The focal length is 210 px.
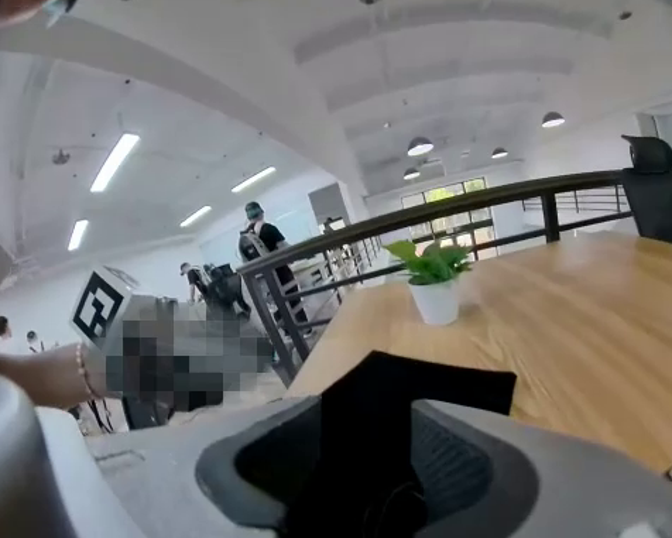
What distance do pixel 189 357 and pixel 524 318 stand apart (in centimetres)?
49.4

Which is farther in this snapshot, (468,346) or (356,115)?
(356,115)

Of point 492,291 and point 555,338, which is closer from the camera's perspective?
point 555,338

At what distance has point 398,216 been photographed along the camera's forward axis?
2.886ft

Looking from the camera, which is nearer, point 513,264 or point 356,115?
point 513,264

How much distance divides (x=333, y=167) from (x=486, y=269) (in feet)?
12.336

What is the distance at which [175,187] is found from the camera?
4482 mm

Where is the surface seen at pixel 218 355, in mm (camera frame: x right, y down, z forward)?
(-99, 69, 159)

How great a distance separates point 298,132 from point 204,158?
9.960 ft

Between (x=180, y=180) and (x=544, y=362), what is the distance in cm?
609.9

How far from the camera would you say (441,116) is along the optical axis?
176.40 inches

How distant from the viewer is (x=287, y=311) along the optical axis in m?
1.181

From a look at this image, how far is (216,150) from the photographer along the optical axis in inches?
160.10

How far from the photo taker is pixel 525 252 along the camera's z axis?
2.063 ft

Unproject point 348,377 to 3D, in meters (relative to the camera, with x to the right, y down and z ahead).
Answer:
(0.018, 0.183, 0.332)

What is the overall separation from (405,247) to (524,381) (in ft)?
1.094

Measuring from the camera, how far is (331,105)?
3.773 m

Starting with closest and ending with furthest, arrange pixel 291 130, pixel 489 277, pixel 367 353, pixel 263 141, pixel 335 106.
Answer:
1. pixel 367 353
2. pixel 489 277
3. pixel 291 130
4. pixel 335 106
5. pixel 263 141

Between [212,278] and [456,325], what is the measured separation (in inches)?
119.11

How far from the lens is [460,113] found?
4.393 metres

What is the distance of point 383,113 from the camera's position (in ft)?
13.967

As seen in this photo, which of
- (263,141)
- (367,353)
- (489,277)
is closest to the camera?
(367,353)

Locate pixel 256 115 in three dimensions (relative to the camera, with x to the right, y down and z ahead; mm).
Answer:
(-696, -1319, 1626)
